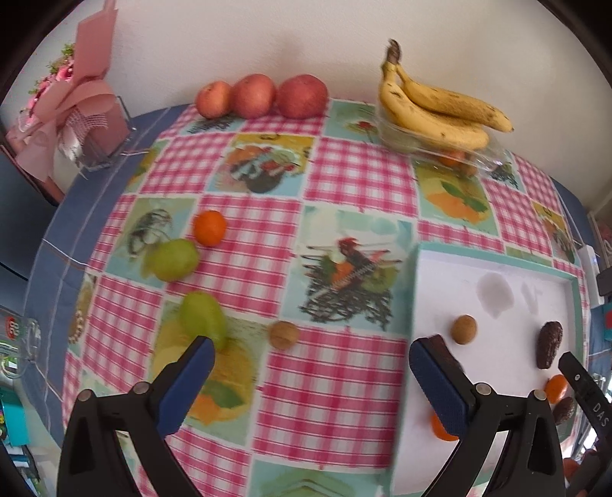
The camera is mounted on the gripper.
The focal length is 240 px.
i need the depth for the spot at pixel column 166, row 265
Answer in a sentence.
The spot at pixel column 166, row 265 appears at a camera distance of 18.5 cm.
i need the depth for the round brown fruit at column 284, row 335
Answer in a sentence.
The round brown fruit at column 284, row 335 appears at a camera distance of 17.1 cm.
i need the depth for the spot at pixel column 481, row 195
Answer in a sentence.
The spot at pixel column 481, row 195 appears at a camera distance of 24.2 cm.
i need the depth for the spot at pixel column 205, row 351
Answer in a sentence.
The spot at pixel column 205, row 351 appears at a camera distance of 9.3 cm.
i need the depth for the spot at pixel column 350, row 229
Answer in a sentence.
The spot at pixel column 350, row 229 appears at a camera distance of 22.5 cm.
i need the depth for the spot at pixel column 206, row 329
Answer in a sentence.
The spot at pixel column 206, row 329 appears at a camera distance of 16.7 cm.
